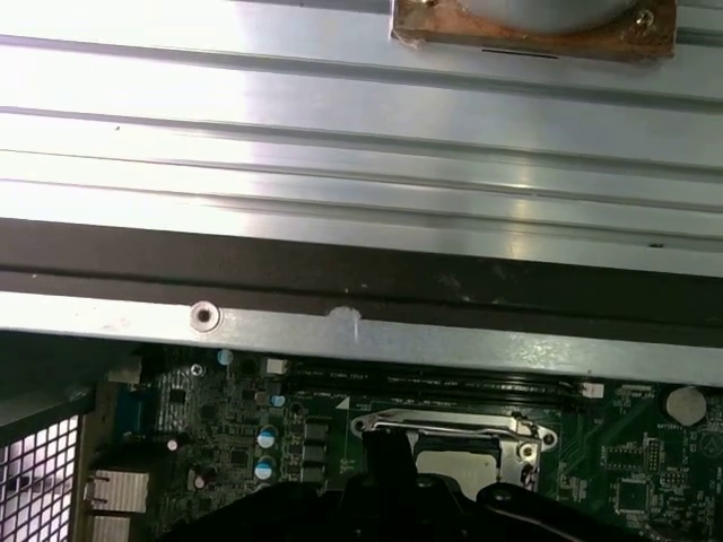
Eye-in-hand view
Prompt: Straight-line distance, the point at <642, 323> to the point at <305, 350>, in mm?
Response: The real-world distance between the point at <642, 323> and the point at <305, 350> is approximately 57 mm.

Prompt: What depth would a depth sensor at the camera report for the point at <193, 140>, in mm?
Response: The z-distance from the camera to the point at <193, 140> is 248 mm.

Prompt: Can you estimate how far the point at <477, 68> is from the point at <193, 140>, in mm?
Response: Measured point to point, the point at <193, 140> and the point at <477, 68> are 164 mm apart.

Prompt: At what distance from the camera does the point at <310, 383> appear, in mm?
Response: The point at <310, 383> is at a depth of 220 mm.

